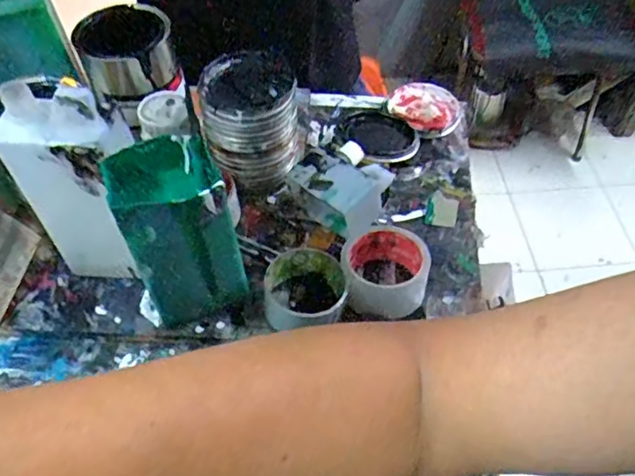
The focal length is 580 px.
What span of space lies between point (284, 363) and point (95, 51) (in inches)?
21.03

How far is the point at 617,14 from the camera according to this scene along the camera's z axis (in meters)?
1.797

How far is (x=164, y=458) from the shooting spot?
0.218 meters

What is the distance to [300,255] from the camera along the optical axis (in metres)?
0.599

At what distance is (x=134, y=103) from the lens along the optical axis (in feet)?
2.268

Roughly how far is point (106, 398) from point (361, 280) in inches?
15.94

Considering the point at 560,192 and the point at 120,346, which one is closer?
the point at 120,346

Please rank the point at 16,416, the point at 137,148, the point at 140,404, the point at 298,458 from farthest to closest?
the point at 137,148, the point at 298,458, the point at 140,404, the point at 16,416

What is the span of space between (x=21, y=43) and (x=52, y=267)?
0.249 meters

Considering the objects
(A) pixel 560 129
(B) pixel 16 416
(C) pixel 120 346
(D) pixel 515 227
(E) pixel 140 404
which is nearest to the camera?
(B) pixel 16 416

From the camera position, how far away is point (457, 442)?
288mm

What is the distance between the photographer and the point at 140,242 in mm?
485

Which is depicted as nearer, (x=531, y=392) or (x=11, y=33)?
(x=531, y=392)

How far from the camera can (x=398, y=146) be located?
771mm

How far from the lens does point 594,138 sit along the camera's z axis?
2028 mm

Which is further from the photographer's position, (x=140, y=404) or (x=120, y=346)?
(x=120, y=346)

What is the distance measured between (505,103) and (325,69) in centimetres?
147.1

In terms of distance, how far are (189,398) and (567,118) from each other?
2.504 meters

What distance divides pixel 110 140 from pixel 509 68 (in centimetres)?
167.1

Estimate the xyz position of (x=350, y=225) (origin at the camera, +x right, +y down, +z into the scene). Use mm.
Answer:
(38, -14, 653)

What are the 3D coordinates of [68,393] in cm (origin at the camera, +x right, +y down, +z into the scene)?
(-9.0, 5.7, 21.2)

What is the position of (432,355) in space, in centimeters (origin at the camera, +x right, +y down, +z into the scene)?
(6.2, 6.3, 30.6)

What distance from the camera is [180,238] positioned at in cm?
49.2
